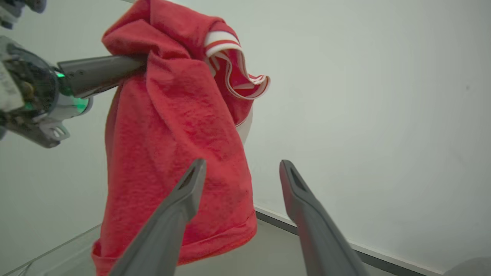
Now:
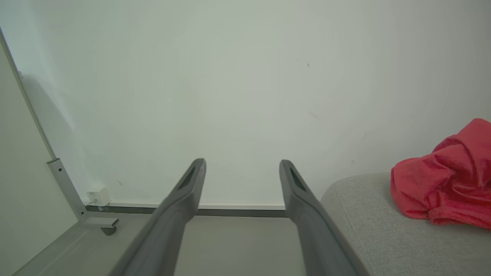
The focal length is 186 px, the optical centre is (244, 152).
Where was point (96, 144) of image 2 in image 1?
hidden
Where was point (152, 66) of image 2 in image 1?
[266, 63]
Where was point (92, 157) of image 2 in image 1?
hidden
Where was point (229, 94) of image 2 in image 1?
[347, 103]
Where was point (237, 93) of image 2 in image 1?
[357, 102]
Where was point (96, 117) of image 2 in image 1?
hidden
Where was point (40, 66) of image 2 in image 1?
hidden
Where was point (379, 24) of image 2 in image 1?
out of view
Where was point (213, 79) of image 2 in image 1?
[331, 82]
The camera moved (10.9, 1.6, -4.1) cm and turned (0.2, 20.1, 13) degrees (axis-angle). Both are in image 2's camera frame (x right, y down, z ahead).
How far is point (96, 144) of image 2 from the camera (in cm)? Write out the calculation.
Match in image 1: hidden, so can't triangulate
Depth ≈ 83.7 cm
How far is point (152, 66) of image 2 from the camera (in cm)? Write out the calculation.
Match in image 1: (266, 63)
Lens distortion: small
Corrected for the turn = (266, 63) rotated by (-0.2, -20.1, -13) degrees = (179, 65)
Disparity in x = 179 - 152 = 27 px
Pixels from centre = 179 - 244 = -65 px
Depth = (focal length * move right - pixels from centre * move ahead) / disparity = (186 * 10.9 - (-65) * (-4.1)) / 27 = (2027.4 - 266.5) / 27 = 1760.9 / 27 = 65.2 cm
